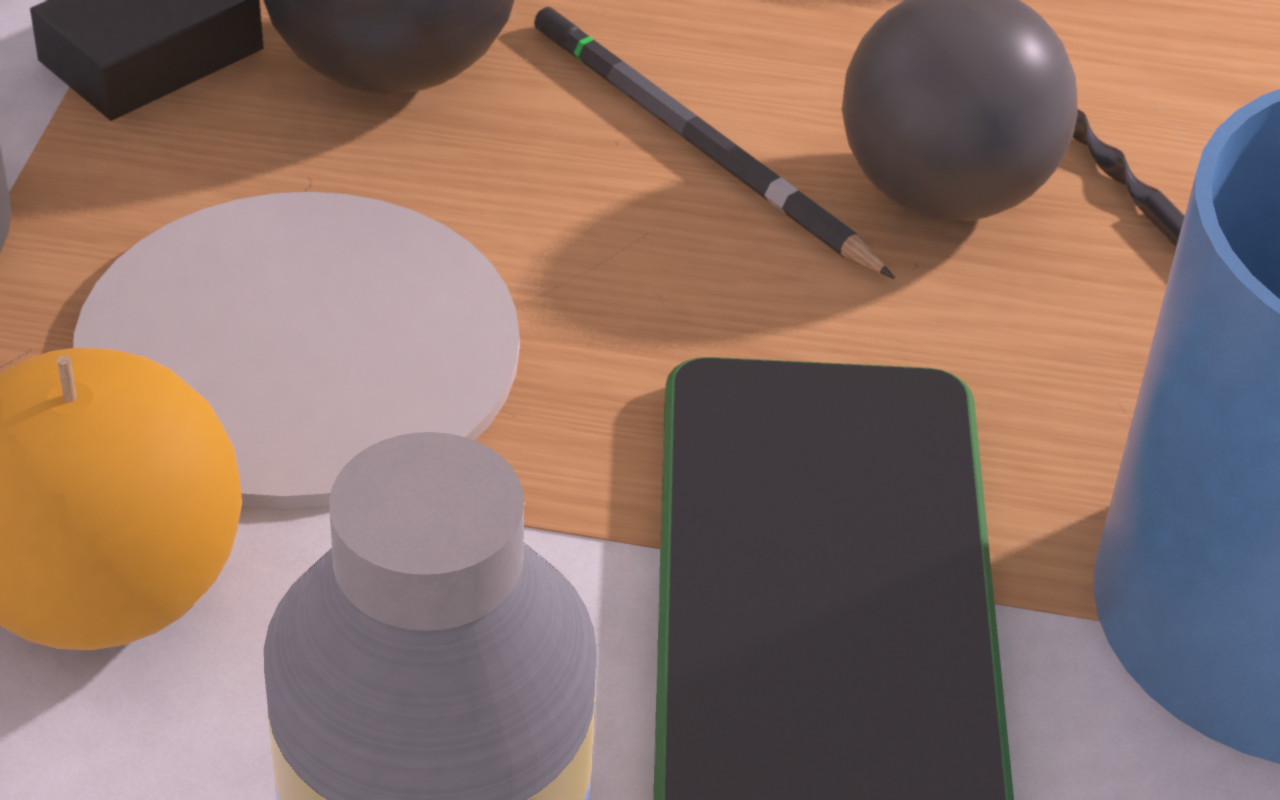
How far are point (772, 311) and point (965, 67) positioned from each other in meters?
0.073

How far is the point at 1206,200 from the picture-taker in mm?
451

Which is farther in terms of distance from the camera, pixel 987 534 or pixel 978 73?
pixel 978 73

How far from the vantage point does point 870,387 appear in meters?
0.557

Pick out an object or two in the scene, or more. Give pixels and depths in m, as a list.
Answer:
- pencil (708,140): 0.621 m
- ball (959,106): 0.572 m

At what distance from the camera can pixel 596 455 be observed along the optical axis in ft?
1.803

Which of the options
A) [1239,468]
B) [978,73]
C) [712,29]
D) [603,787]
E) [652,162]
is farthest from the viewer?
[712,29]

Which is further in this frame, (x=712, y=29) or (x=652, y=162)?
(x=712, y=29)

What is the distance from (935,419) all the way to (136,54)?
0.223m

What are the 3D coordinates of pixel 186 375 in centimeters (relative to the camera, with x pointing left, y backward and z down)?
(10.2, -55.6, -0.6)

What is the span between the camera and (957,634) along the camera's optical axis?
1.661ft

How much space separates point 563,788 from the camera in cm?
40.7

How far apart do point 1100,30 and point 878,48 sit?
11.3cm

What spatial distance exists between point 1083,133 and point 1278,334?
0.207 meters

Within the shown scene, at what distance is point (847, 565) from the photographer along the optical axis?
51.8 cm

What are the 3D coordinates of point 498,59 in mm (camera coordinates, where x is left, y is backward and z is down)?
(37, -651, -90)

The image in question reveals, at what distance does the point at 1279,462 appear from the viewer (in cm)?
44.7

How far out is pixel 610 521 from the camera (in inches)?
21.09
